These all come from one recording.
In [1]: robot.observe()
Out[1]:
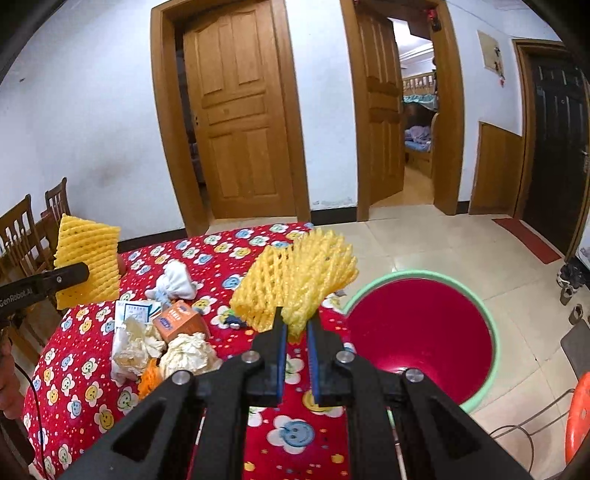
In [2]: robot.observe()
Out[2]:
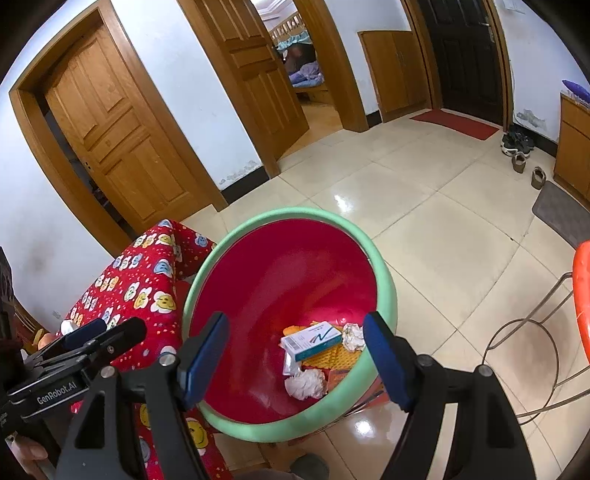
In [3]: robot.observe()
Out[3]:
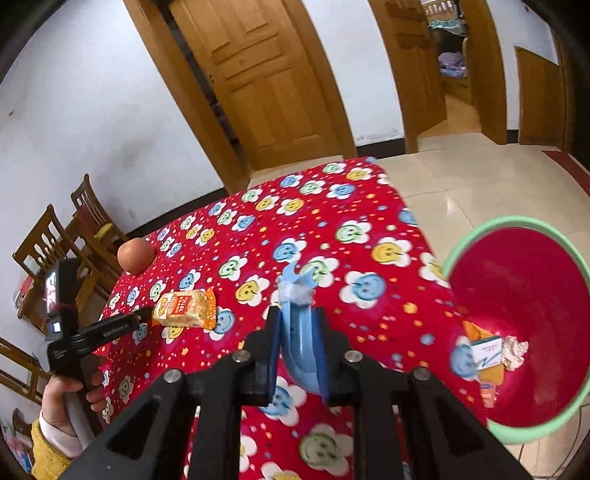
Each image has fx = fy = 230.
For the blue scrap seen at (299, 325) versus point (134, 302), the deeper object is point (134, 302).
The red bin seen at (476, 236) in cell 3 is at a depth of 20.0 cm.
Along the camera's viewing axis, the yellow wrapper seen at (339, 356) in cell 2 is 34.3 cm out.
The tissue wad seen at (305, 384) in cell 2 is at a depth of 31.3 cm.
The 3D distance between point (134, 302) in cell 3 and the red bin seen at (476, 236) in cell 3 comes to 49.8 cm.
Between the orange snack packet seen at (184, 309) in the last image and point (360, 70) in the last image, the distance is 142.4 cm.
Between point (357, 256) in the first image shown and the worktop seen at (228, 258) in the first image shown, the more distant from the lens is point (357, 256) in the first image shown.
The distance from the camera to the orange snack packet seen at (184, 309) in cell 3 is 21.8 cm.
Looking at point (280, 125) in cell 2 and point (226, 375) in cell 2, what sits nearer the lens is point (226, 375) in cell 2.
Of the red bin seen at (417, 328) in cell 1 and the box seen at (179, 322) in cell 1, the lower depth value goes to the box.
